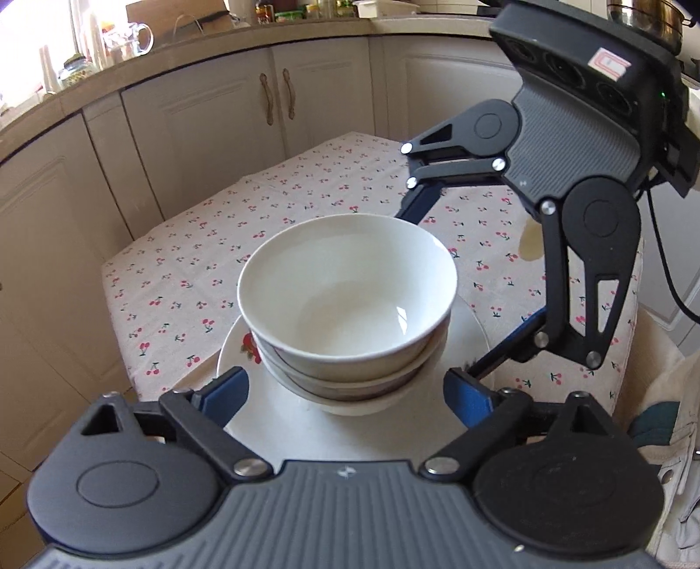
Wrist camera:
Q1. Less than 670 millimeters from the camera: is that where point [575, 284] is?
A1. Yep

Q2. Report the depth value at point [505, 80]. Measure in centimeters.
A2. Its depth is about 63.3 centimeters.

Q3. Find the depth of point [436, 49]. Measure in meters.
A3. Its depth is about 0.697 meters.

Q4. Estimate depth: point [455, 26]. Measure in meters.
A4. It's about 0.574 meters away.

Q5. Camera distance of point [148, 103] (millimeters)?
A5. The depth is 510 millimeters.

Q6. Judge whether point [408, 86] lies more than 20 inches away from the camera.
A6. Yep

